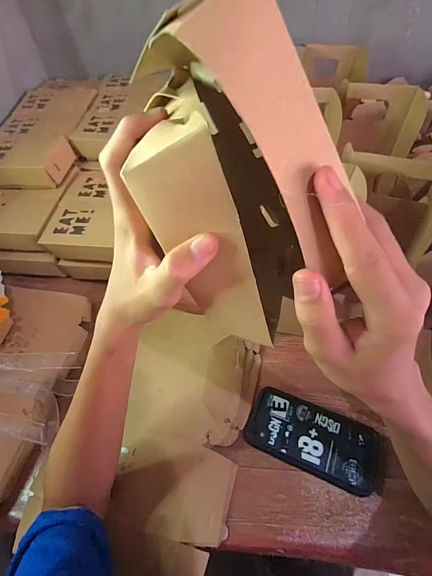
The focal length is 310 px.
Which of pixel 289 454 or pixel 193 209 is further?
pixel 289 454

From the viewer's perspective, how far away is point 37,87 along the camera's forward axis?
0.680m

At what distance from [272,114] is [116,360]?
0.680ft

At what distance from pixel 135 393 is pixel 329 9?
0.775 meters

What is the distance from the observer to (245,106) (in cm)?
11.6

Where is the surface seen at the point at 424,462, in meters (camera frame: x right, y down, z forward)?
(0.162, 0.135, 0.237)

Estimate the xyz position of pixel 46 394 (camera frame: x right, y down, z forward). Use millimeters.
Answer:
(-222, 140, 398)

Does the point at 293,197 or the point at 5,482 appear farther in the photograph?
the point at 5,482

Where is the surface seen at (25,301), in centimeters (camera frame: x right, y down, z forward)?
(-28.7, 2.0, 46.0)

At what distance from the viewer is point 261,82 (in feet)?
0.382

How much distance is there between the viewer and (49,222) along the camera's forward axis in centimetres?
48.5

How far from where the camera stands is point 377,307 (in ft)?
0.483

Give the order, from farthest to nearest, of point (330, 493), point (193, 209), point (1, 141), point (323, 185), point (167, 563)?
point (1, 141) → point (330, 493) → point (167, 563) → point (193, 209) → point (323, 185)

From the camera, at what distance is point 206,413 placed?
0.373 meters

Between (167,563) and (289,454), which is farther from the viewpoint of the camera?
(289,454)

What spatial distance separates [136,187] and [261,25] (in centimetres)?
8.4

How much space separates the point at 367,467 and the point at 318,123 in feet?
1.215

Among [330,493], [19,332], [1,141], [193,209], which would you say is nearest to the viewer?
[193,209]

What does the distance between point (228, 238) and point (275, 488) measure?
0.315 metres

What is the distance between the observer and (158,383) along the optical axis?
15.22 inches

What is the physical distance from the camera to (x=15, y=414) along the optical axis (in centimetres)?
36.9

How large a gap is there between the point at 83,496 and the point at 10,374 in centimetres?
19.3

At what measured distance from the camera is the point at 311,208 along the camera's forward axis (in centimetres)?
13.8
